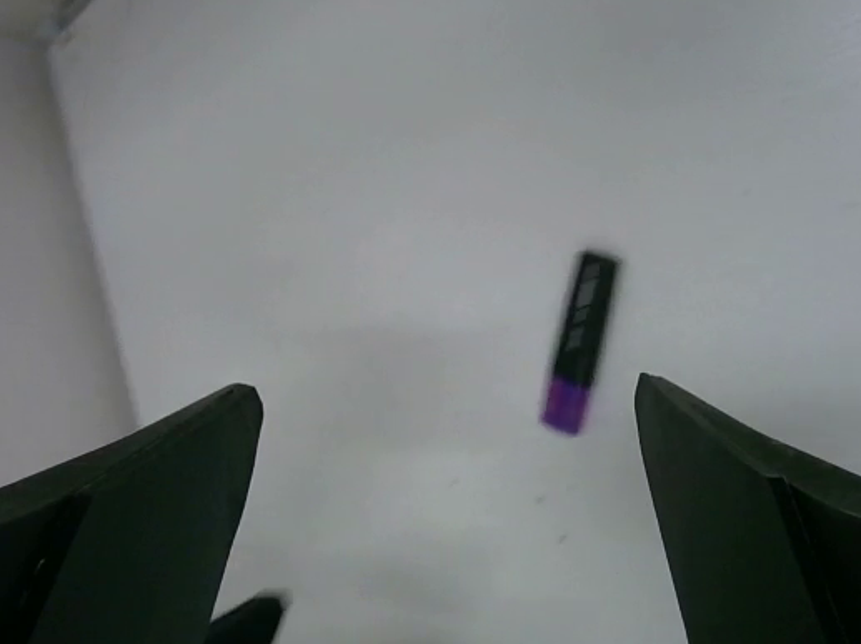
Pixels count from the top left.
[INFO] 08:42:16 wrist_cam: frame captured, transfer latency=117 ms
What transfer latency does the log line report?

117 ms

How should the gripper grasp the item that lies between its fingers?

Gently, across its narrow sides.

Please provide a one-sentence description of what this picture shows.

A slender black object with a purple end, resembling a marker, lies on a plain white surface between two dark gripper fingers.

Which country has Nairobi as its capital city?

Nairobi is the capital city of Kenya.

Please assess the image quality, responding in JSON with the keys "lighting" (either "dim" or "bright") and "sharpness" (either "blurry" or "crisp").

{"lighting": "dim", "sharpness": "blurry"}

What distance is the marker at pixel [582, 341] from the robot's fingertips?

22.1 centimetres

